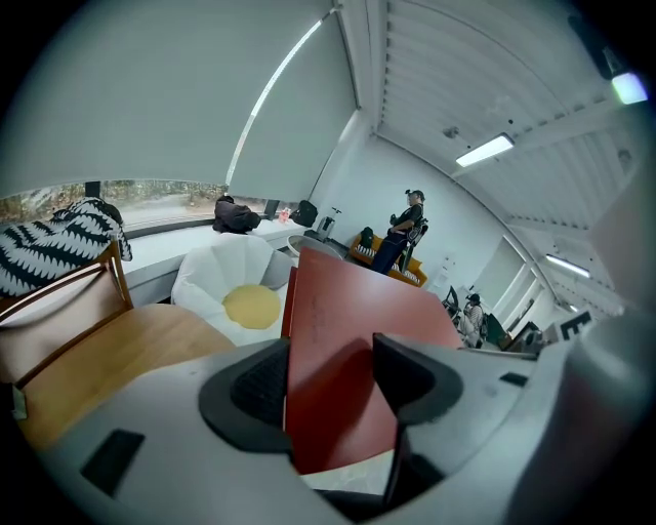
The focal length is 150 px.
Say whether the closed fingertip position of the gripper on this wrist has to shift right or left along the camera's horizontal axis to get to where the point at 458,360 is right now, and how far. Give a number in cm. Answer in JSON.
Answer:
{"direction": "right", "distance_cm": 4.8}

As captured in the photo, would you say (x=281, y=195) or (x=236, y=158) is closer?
(x=236, y=158)

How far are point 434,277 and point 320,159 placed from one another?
11.696 ft

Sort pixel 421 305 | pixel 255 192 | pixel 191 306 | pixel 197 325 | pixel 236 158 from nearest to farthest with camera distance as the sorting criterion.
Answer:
pixel 421 305 < pixel 197 325 < pixel 191 306 < pixel 236 158 < pixel 255 192

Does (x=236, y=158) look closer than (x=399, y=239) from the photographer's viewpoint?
Yes

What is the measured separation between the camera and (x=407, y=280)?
2931mm

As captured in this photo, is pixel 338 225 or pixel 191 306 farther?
pixel 338 225

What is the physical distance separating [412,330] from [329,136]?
8.256 ft

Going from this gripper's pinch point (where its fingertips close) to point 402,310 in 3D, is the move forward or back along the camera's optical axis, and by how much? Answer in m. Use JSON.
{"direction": "forward", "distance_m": 0.022}

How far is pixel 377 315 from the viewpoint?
0.118 metres

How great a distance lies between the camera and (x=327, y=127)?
1.645 meters

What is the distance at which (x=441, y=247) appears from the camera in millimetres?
3182

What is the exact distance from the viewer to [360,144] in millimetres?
2511

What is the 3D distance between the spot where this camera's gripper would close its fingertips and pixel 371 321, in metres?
0.025

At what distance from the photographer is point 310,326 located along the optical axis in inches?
3.77

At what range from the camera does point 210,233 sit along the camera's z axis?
996mm

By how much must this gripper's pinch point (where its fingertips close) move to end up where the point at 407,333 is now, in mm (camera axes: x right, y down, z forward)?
(58, 8, 8)

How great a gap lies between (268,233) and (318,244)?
58.5cm

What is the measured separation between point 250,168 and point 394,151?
10.388 feet

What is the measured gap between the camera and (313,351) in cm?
8.5

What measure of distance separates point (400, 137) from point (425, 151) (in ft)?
2.037

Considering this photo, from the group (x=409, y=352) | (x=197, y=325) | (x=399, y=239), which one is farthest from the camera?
(x=399, y=239)

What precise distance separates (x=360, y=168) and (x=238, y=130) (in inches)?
114.45

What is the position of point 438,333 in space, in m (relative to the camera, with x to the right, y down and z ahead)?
(0.112, 0.075, 0.134)

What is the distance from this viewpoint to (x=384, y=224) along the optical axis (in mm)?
3325

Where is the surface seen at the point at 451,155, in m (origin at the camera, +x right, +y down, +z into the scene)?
(2.333, -2.051, 2.169)

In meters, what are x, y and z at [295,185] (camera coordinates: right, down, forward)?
(-0.451, -1.003, 1.877)
